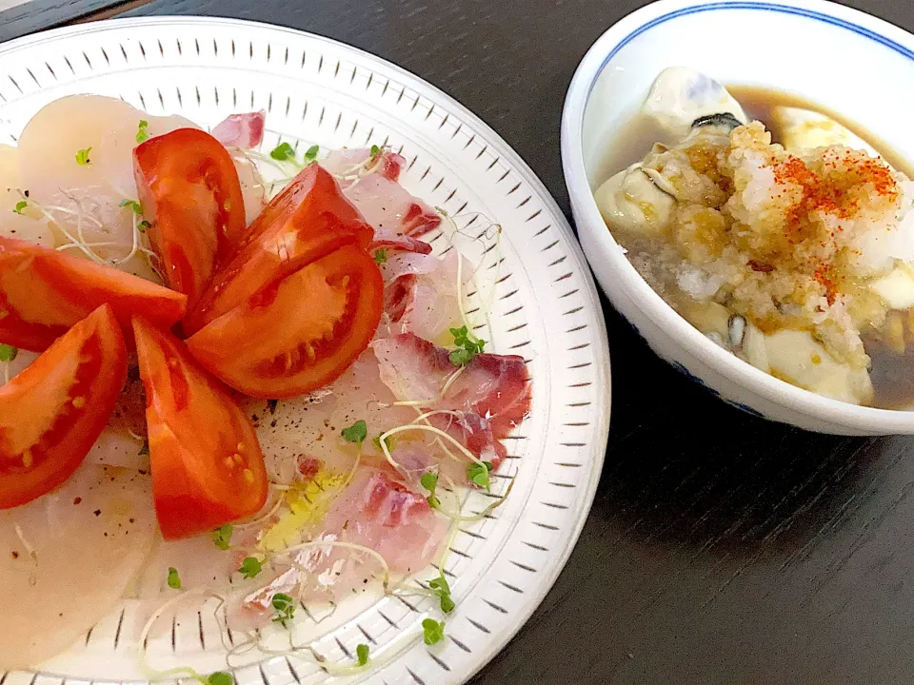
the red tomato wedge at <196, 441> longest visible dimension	54 millimetres
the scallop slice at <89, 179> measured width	49 millimetres
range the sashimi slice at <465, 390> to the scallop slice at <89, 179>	127 millimetres
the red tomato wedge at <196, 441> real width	26 millimetres
